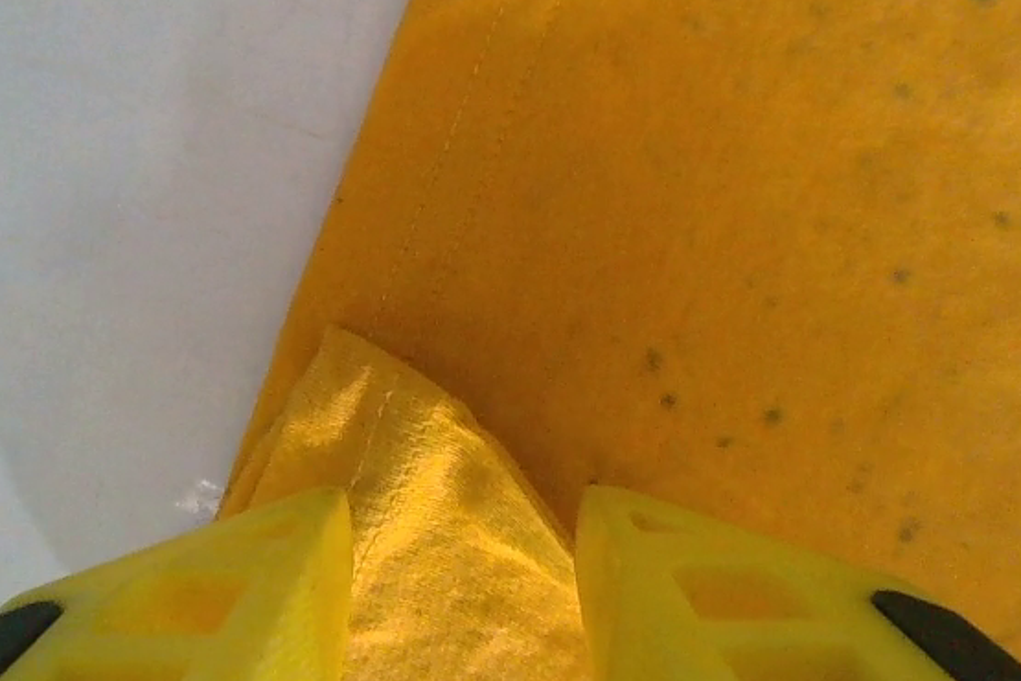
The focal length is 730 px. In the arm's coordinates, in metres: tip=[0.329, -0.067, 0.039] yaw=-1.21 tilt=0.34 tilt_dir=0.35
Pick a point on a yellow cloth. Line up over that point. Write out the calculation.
Yellow cloth: at (688, 199)
Going straight down, the gripper lands at: (461, 474)
Error right in the picture ~ 0.034 m
Error up in the picture ~ 0.040 m
Picture right, in the arm's axes = (cos(yaw), sin(yaw)) = (cos(-1.21), sin(-1.21)) = (0.353, -0.936)
Picture up, in the arm's axes = (-sin(yaw), cos(yaw)) = (0.936, 0.353)
Move = error right * picture right + error up * picture up = 0.034 * (0.353, -0.936) + 0.040 * (0.936, 0.353) = (0.049, -0.018) m
Target = tip + move = (0.329, -0.067) + (0.049, -0.018) = (0.378, -0.085) m
Length of the move = sqrt(0.049**2 + (-0.018)**2) = 0.052 m
Already lined up (within 0.02 m)? 0.052 >= 0.02, so no
